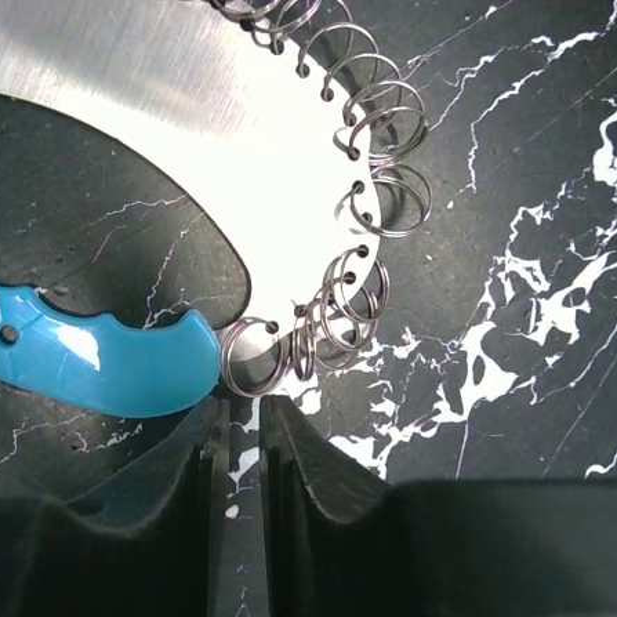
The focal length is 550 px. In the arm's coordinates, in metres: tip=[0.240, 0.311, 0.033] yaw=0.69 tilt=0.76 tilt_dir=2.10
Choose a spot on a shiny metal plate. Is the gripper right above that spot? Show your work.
Shiny metal plate: pixel (167, 76)
Spot straight below the gripper: (220, 385)
Gap right in the picture ~ -0.015 m
Gap up in the picture ~ 0.087 m
Picture right, in the arm's axes = (cos(yaw), sin(yaw)) = (cos(0.69), sin(0.69)) = (0.771, 0.637)
Picture up, in the arm's axes = (-sin(yaw), cos(yaw)) = (-0.637, 0.771)
Move = gap right * picture right + gap up * picture up = -0.015 * (0.771, 0.637) + 0.087 * (-0.637, 0.771) = (-0.067, 0.058) m
Goal = tip + move = (0.240, 0.311) + (-0.067, 0.058) = (0.173, 0.369) m
Distance to move = sqrt((-0.067)**2 + 0.058**2) = 0.089 m
Lined up (within 0.02 m)? 0.089 >= 0.02, so no
